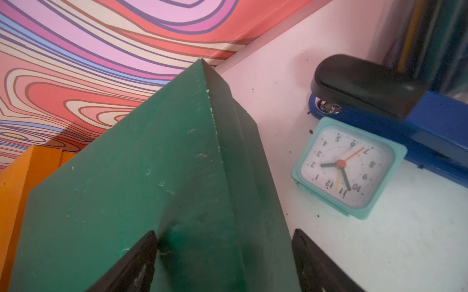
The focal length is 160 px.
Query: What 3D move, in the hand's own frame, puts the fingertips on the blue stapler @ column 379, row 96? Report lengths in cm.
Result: right: 10.4 centimetres, up: 6.6 centimetres, forward: 5.3 centimetres
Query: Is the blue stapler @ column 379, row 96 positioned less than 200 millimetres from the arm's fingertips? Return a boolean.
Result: true
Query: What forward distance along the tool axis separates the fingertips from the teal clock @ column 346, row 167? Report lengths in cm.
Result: about 5.0 centimetres
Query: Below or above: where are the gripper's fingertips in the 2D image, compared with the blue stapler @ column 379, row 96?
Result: below
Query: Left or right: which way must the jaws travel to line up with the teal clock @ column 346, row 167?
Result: right
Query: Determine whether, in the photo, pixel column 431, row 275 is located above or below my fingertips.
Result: below
